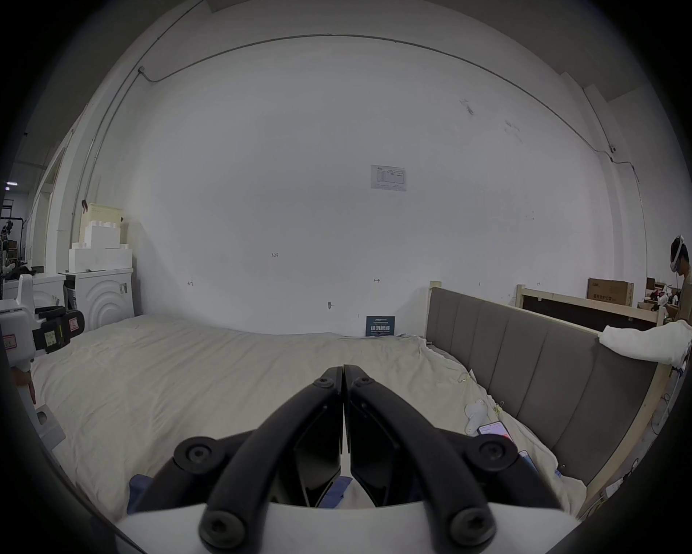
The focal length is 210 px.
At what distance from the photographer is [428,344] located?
0.97 meters

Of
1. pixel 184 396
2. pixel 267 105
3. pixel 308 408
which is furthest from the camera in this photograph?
pixel 267 105

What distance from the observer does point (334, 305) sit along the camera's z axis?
47.40 inches

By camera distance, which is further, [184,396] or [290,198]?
[290,198]

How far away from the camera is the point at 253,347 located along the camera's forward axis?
0.90 m

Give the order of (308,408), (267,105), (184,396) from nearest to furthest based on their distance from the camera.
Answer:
(308,408), (184,396), (267,105)

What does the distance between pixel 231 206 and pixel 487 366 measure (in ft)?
5.02

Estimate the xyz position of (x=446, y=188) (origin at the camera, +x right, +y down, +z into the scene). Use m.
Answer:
(0.657, -0.583, 1.180)

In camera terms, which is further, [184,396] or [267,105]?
[267,105]

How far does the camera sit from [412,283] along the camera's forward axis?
1.21 meters

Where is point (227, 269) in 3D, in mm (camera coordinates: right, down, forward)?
(-746, -50, 1167)

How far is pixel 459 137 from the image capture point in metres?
1.15

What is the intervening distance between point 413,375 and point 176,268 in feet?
5.22

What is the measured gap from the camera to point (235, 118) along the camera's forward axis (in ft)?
3.58

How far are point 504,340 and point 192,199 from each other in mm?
1838

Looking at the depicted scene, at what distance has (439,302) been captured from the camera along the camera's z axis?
0.99 metres

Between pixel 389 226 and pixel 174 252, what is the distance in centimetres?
149.9

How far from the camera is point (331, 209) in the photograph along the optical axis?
1.17 m

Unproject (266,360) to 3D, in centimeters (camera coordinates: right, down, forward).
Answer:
(-33.6, 35.2, 78.9)

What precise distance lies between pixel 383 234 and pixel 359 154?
53.8 centimetres

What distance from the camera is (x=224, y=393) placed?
51.2cm

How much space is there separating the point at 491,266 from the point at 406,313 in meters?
0.72

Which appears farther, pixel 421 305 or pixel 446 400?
pixel 421 305
